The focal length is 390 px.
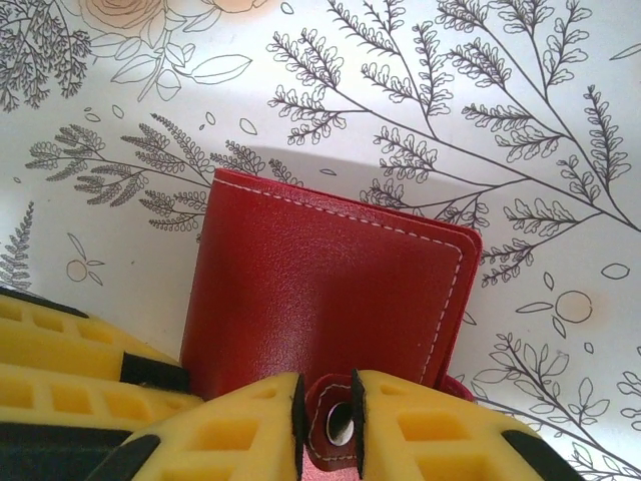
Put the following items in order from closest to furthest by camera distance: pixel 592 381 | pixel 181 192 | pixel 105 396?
pixel 105 396 < pixel 592 381 < pixel 181 192

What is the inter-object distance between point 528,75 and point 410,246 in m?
0.059

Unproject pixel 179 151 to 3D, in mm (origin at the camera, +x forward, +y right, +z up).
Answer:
(128, -47, 29)

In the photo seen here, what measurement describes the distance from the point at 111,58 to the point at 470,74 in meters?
0.116

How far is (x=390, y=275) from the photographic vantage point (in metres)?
0.093

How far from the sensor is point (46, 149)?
5.46 inches

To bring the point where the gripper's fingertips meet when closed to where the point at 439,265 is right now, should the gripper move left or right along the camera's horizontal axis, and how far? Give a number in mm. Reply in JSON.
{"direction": "right", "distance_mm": 26}

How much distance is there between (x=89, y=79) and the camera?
0.437 ft

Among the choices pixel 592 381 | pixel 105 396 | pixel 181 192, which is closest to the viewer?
pixel 105 396

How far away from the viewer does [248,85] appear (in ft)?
0.397

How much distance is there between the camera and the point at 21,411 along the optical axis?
69 millimetres

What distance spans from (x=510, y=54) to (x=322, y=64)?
5.2 cm

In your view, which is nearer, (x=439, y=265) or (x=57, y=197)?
(x=439, y=265)

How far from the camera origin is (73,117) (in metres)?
0.135

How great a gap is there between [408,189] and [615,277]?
59 mm

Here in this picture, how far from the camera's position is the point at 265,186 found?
0.103 m

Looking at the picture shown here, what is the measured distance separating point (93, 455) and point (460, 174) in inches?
4.14

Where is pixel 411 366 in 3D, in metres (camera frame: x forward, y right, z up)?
(0.093, 0.021, -0.030)

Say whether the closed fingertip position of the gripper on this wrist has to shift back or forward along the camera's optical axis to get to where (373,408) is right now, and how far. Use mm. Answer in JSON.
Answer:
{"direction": "back", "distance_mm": 22}

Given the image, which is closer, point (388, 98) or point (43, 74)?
point (388, 98)

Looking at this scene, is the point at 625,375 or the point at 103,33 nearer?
the point at 625,375

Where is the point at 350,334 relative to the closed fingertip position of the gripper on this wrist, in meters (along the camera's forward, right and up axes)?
(0.003, 0.005, 0.012)

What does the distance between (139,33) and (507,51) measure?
0.375 ft

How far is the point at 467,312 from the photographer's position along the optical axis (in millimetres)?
112

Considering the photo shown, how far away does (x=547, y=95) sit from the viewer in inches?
4.08

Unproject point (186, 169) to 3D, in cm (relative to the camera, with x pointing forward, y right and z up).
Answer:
(12.7, -4.5, 2.3)

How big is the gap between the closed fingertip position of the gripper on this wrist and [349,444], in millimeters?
16
